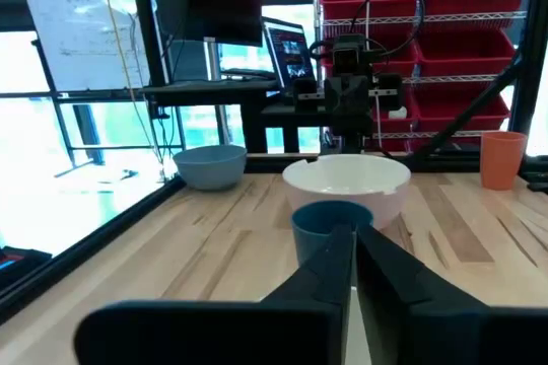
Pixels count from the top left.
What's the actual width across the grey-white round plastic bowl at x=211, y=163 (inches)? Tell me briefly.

Maybe 5.1 inches.

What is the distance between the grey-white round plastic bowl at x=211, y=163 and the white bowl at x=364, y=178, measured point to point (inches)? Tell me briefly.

Straight line: 11.7 inches.

